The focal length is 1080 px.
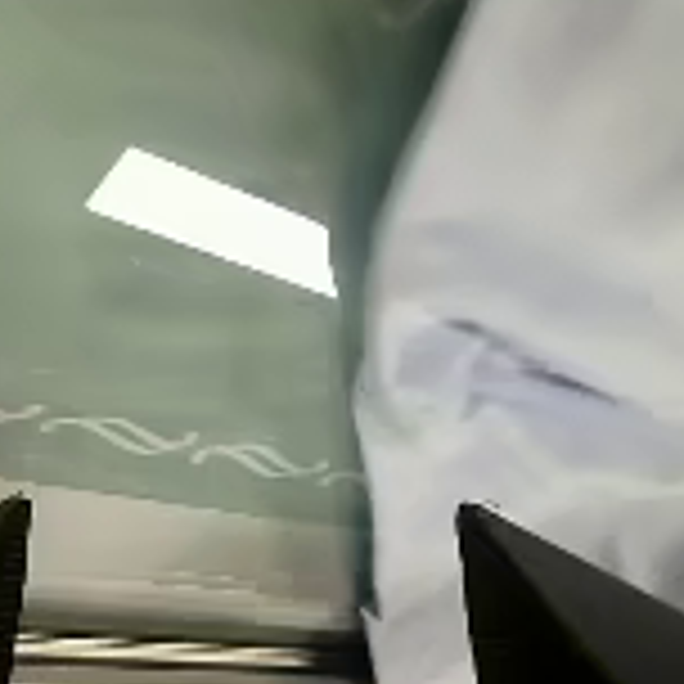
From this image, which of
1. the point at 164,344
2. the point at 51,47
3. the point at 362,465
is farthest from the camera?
the point at 362,465

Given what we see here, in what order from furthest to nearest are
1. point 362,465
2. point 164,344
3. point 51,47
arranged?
point 362,465 → point 164,344 → point 51,47

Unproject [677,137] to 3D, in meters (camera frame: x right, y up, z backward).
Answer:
(0.062, 0.038, -0.207)

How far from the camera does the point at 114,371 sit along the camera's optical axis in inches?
8.07

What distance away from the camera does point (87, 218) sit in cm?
17.6

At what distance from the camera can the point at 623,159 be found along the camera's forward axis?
8.14 inches

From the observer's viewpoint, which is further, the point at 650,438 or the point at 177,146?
the point at 650,438

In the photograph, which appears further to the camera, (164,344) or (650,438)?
(650,438)

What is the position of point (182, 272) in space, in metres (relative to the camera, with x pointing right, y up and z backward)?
(-0.028, 0.012, -0.192)

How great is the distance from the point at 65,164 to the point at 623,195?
0.108 m

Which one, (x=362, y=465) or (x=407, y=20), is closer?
(x=407, y=20)

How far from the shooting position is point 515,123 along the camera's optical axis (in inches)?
7.49

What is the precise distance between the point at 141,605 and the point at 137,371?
0.298 feet

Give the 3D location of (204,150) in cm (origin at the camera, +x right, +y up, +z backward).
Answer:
(-2.2, 3.1, -17.4)

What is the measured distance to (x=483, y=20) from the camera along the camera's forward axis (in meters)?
0.172

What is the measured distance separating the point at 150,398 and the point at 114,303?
0.029m

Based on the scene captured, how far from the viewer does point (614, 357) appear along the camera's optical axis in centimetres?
25.5

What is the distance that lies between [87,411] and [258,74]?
0.080m

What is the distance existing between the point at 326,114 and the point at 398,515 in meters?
0.129

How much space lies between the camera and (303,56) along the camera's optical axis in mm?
167

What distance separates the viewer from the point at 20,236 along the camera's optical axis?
0.174m

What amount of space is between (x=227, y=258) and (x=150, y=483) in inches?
2.62

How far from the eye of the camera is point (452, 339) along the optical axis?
23.1cm
